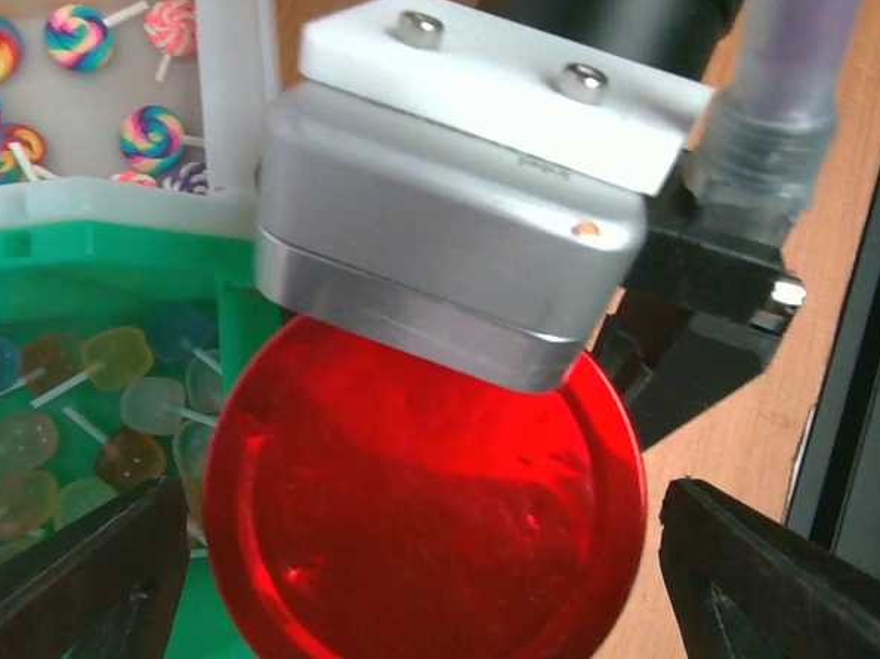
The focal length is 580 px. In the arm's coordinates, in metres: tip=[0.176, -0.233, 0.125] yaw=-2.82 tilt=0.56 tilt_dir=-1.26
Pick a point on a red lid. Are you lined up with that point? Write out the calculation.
Red lid: at (405, 507)
Spot straight below the gripper: (426, 515)
Gap right in the picture ≈ -0.003 m
Gap up in the picture ≈ 0.003 m
Picture right, in the arm's axes = (cos(yaw), sin(yaw)) = (cos(-2.82), sin(-2.82)) = (-0.949, -0.316)
Picture up, in the arm's axes = (-sin(yaw), cos(yaw)) = (0.316, -0.949)
Move = gap right * picture right + gap up * picture up = -0.003 * (-0.949, -0.316) + 0.003 * (0.316, -0.949) = (0.004, -0.002) m
Target = tip + move = (0.176, -0.233) + (0.004, -0.002) = (0.180, -0.235) m
Distance to move = sqrt(0.004^2 + (-0.002)^2) = 0.004 m
Lined up (within 0.02 m)? 0.004 < 0.02, so yes
